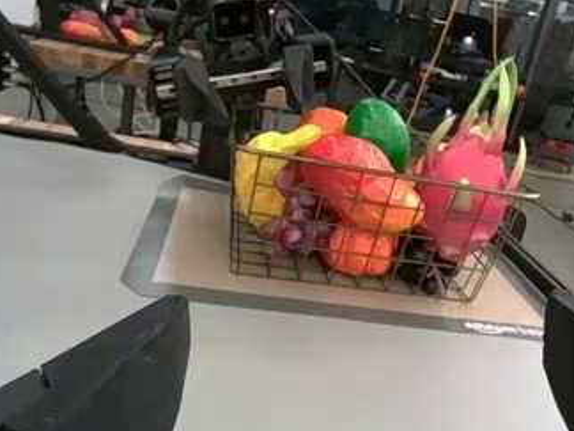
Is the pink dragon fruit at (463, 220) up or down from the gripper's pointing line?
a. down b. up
a. down
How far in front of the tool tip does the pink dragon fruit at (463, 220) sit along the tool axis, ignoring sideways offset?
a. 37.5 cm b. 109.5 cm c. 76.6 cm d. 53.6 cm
a. 37.5 cm
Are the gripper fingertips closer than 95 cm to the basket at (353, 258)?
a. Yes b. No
a. Yes
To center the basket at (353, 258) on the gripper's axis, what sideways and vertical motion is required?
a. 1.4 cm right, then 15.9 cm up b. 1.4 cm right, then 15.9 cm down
b. 1.4 cm right, then 15.9 cm down
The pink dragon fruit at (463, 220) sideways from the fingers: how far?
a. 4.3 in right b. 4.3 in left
a. 4.3 in right
